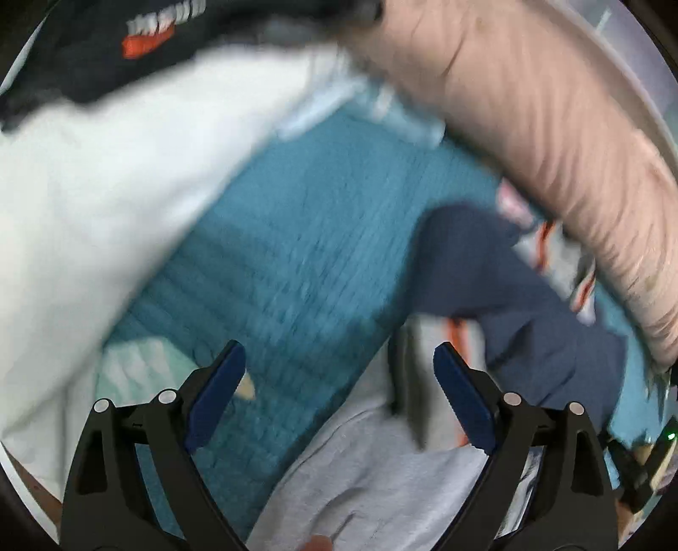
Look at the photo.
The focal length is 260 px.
**checking depth order, the surface at (x=309, y=98) or the surface at (x=224, y=316) nearer the camera?**
The surface at (x=224, y=316)

**Would you say the surface at (x=365, y=233) lies more than 400 mm from where the camera is? (Y/N)**
N

**Which sits closer to the camera, the surface at (x=213, y=349) or the surface at (x=454, y=288), in this frame?**
The surface at (x=213, y=349)

**The surface at (x=219, y=456) vs the surface at (x=384, y=323): is the first one farther from the camera? (Y/N)**
N

**Estimate, in the real 3D scene, the distance from the surface at (x=213, y=349) to the surface at (x=309, y=98). A rough figure will do.**
235 mm

**What distance is there between the surface at (x=365, y=233) and the surface at (x=454, y=288)? A rough figure will do.**
89 mm

**Distance, the surface at (x=219, y=456) to the surface at (x=384, y=323)? A rough figure will do.**
150 mm

